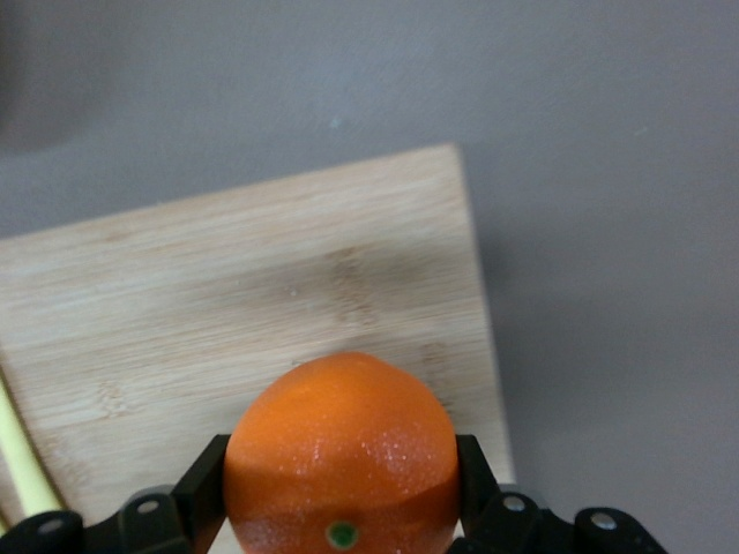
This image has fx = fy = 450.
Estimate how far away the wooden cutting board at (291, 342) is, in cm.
21.0
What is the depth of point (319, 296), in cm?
20.0
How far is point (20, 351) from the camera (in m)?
0.205
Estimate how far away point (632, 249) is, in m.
0.207
